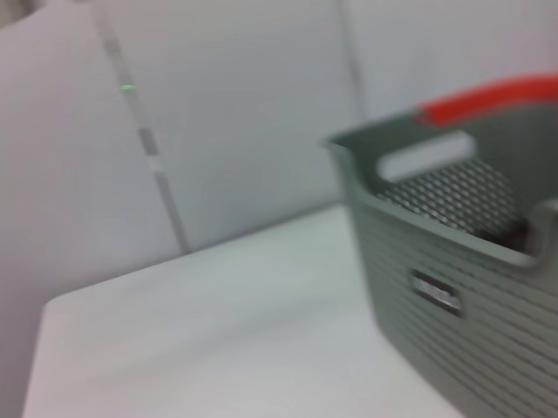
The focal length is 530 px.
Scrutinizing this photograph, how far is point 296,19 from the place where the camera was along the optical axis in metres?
0.851

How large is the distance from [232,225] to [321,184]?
0.573 feet

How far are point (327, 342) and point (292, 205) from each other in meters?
0.418

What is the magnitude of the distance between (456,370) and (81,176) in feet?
2.068

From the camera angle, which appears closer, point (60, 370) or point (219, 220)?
point (60, 370)

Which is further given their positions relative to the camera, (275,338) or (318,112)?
(318,112)

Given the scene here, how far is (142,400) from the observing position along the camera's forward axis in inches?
20.47

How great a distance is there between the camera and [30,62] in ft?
2.454

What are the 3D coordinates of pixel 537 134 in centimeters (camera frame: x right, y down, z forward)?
(26.2, -7.9, 55.1)

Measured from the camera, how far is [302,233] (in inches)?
33.19

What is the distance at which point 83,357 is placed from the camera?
2.050 feet

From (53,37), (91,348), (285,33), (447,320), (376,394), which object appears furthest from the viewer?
(285,33)

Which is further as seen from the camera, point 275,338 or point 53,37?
point 53,37

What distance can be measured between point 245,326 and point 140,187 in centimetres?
34.1

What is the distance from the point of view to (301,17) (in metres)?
0.853

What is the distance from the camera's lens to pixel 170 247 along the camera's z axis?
2.904 feet

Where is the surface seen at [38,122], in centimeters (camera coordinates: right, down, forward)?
(-35.6, -12.8, 77.3)

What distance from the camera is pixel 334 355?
52.0cm

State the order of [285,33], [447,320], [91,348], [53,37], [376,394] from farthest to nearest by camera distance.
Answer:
[285,33], [53,37], [91,348], [376,394], [447,320]

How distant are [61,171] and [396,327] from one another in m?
0.569

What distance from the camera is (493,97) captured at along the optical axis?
561 mm

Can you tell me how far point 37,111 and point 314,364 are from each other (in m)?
0.546

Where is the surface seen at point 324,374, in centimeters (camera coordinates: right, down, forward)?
(3.8, 15.4, 49.5)
